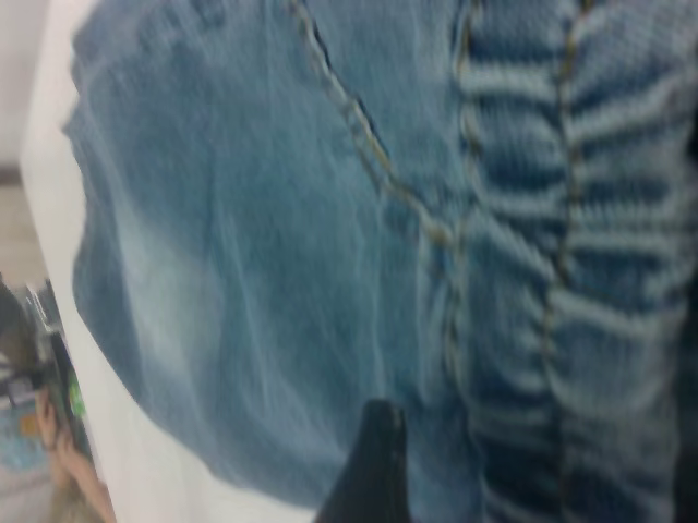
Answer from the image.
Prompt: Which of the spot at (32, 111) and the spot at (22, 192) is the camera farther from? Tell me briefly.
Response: Looks like the spot at (22, 192).

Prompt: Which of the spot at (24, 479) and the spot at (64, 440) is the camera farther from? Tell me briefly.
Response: Looks like the spot at (24, 479).

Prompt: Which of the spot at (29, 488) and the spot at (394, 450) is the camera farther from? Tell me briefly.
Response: Looks like the spot at (29, 488).

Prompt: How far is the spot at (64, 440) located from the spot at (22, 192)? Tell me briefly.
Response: approx 140 cm

